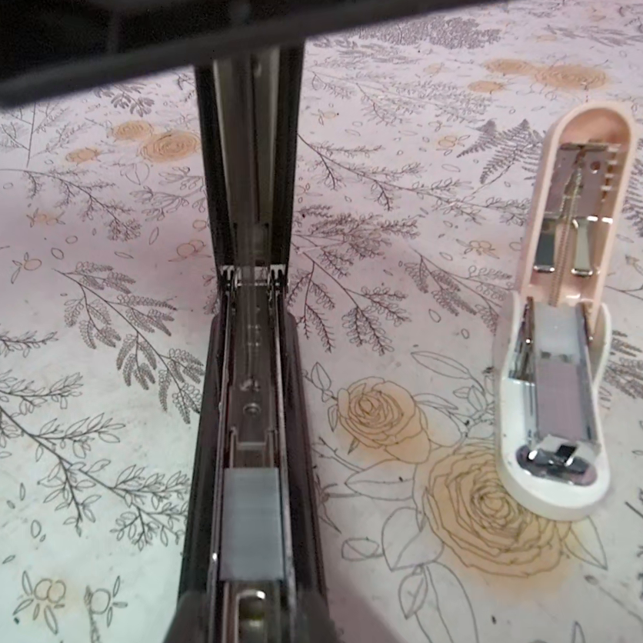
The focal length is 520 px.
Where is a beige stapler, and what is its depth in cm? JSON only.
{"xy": [556, 318], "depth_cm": 16.1}
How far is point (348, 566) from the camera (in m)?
0.136
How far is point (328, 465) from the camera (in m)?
0.158
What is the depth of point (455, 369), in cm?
17.9
